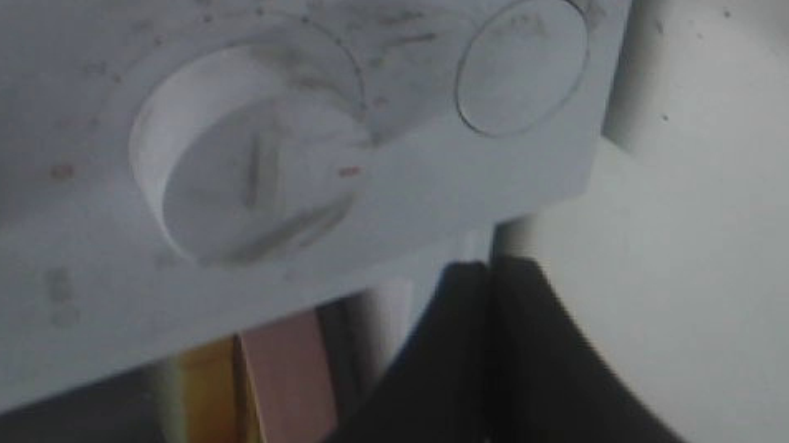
Assuming the lens faces south, is the round button at [521, 65] east or west of the knob?
(A) east (B) west
B
If this photo were flipped horizontally, which side of the knob would the round button at [521, 65] appear on, right or left?
(A) right (B) left
B
